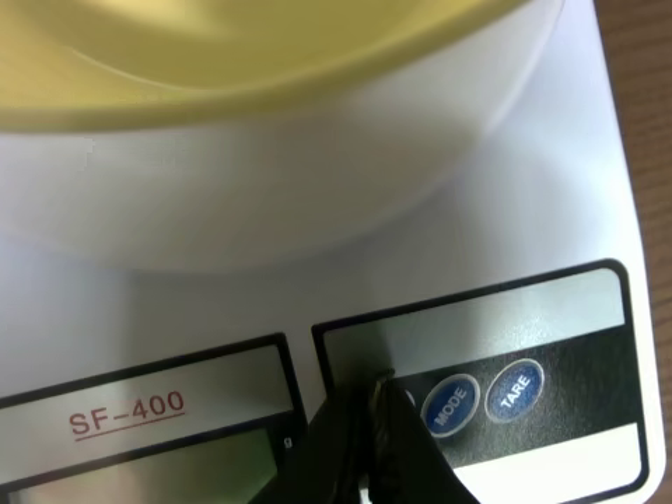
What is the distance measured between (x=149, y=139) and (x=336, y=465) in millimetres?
65

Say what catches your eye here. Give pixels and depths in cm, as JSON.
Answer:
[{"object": "bowl", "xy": [266, 167], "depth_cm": 8.7}]

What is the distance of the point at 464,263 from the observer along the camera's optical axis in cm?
9.1

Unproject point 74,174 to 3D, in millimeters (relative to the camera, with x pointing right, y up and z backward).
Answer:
(-47, 14, -86)

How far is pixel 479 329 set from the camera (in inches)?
3.66

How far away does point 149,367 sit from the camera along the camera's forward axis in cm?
9.1

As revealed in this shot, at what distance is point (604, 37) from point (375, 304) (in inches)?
3.70

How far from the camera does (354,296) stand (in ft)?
0.299

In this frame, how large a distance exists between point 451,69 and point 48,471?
0.112m

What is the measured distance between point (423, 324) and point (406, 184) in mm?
29

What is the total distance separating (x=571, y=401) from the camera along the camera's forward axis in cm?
9.6

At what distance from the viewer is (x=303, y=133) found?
0.087 metres

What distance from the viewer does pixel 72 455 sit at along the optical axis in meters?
0.093

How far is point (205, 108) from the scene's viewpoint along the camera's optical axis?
8.6cm

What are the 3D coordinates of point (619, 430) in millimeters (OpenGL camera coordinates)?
(64, -40, -97)
